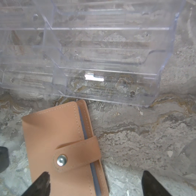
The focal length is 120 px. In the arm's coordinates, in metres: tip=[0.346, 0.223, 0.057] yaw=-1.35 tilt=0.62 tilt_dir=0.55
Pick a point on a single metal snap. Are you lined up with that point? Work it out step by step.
Single metal snap: pixel (61, 159)
Going straight down, the gripper lands at: (106, 161)
Error right in the image: about -0.041 m
Error up in the image: about 0.005 m
Image right, in the arm's axes = (cos(yaw), sin(yaw)) = (cos(-1.35), sin(-1.35)) = (0.219, -0.976)
Image up, in the arm's axes = (-sin(yaw), cos(yaw)) = (0.976, 0.219)
Move = error right * image right + error up * image up = -0.041 * (0.219, -0.976) + 0.005 * (0.976, 0.219) = (-0.004, 0.041) m
Target = tip + move = (0.346, 0.223) + (-0.004, 0.041) = (0.342, 0.264) m
Distance to move = sqrt((-0.004)^2 + 0.041^2) = 0.041 m
Lined up (within 0.02 m)? 0.041 >= 0.02, so no
